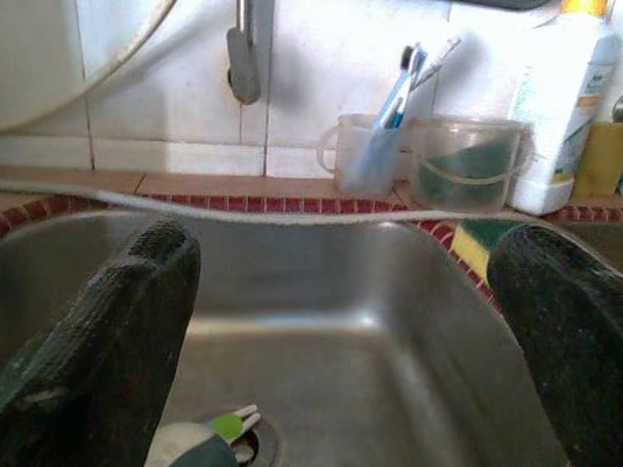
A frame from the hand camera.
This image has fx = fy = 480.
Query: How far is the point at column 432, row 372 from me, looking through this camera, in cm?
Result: About 44.1 cm
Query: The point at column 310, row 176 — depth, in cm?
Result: About 54.2 cm
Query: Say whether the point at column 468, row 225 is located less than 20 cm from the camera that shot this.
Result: No
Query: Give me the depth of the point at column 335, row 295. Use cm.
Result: About 51.2 cm
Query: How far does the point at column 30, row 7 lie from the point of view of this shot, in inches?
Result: About 17.0 in
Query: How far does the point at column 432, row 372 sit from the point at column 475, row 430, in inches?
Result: About 3.0 in
